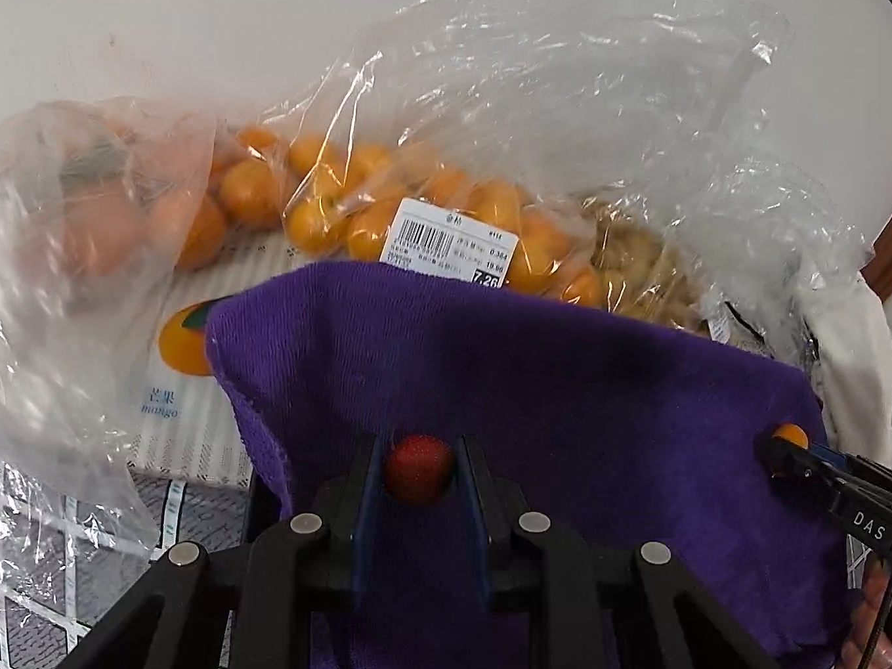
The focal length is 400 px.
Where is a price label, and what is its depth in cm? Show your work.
Position in the image: (451, 249)
Endpoints: (390, 226), (508, 268)
Size in the image = √((508 - 390)² + (268 - 226)²) = 125 px
Actual size ≈ 5.6 cm
Distance from the camera = focal length · actual size / size in the image = 400 · 5.6 / 125 = 17.9 cm
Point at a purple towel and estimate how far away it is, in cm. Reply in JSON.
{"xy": [556, 400], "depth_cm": 16.4}
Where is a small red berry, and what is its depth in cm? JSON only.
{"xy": [418, 467], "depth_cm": 11.2}
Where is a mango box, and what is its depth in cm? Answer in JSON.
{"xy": [195, 374], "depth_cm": 14.7}
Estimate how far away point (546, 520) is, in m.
0.077
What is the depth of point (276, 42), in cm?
17.7
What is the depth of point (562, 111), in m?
0.185
